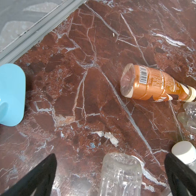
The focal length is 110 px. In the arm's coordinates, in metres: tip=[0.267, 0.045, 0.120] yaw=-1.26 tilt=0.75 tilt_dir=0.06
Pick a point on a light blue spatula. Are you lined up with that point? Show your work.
Light blue spatula: pixel (0, 94)
Spot straight below the gripper: (95, 143)
Offset right in the picture ≈ -0.155 m
Offset up in the picture ≈ 0.075 m
Picture right, in the arm's axes = (cos(yaw), sin(yaw)) = (cos(-1.26), sin(-1.26)) = (0.306, -0.952)
Picture up, in the arm's axes = (-sin(yaw), cos(yaw)) = (0.952, 0.306)
Move = offset right × picture right + offset up × picture up = -0.155 × (0.306, -0.952) + 0.075 × (0.952, 0.306) = (0.024, 0.171) m
Goal = tip + move = (0.267, 0.045) + (0.024, 0.171) = (0.291, 0.216) m
Length of the move = √(0.024² + 0.171²) = 0.173 m
Lined up (within 0.02 m)? 0.173 ≥ 0.02, so no
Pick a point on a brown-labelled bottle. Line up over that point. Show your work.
Brown-labelled bottle: pixel (155, 85)
Spot straight below the gripper: (95, 143)
Offset right in the picture ≈ 0.091 m
Offset up in the picture ≈ 0.090 m
Picture right, in the arm's axes = (cos(yaw), sin(yaw)) = (cos(-1.26), sin(-1.26)) = (0.306, -0.952)
Picture up, in the arm's axes = (-sin(yaw), cos(yaw)) = (0.952, 0.306)
Move = offset right × picture right + offset up × picture up = 0.091 × (0.306, -0.952) + 0.090 × (0.952, 0.306) = (0.114, -0.059) m
Goal = tip + move = (0.267, 0.045) + (0.114, -0.059) = (0.381, -0.014) m
Length of the move = √(0.114² + (-0.059)²) = 0.128 m
Lined up already (within 0.02 m)? 0.128 ≥ 0.02, so no
